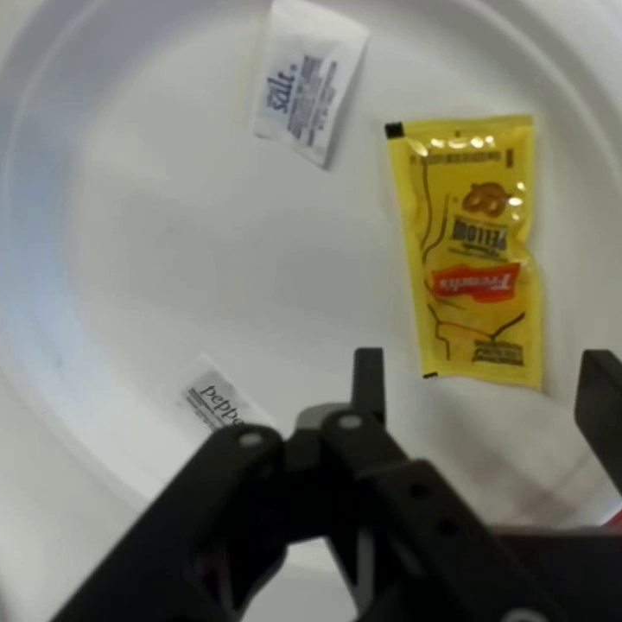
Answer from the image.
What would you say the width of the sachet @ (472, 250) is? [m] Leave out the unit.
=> 0.034
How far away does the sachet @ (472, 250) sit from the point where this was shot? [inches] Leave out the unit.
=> 6.8
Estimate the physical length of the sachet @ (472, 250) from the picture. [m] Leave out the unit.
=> 0.077
